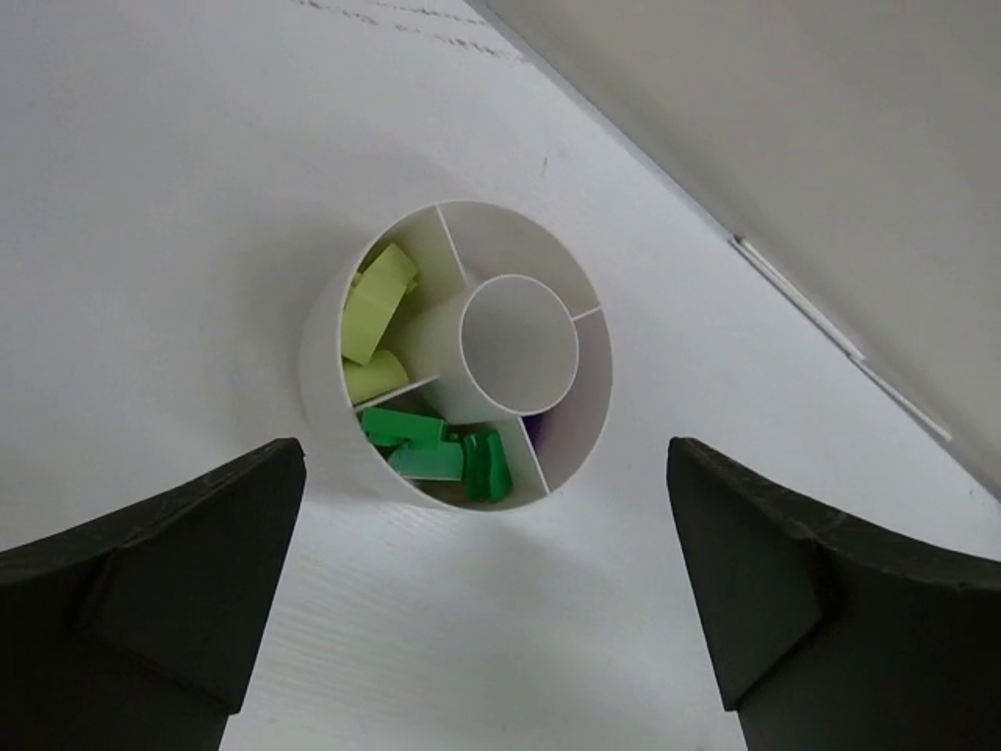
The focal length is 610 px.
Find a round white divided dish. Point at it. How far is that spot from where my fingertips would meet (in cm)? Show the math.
Where the fingertips would meet: at (480, 451), depth ≈ 14.9 cm
Round white divided dish: at (498, 335), depth ≈ 31.1 cm
Ahead = object depth - fingertip depth = 31.1 - 14.9 = 16.2 cm
Right of the fingertips ≈ 0.2 cm
Down from the fingertips ≈ -4.1 cm
Distance = √(ahead² + right² + down²) = √(16.2² + 0.2² + (-4.1)²) = 16.7 cm
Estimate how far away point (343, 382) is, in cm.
24.5
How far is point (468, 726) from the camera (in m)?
0.357
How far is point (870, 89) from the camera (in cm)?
40.7
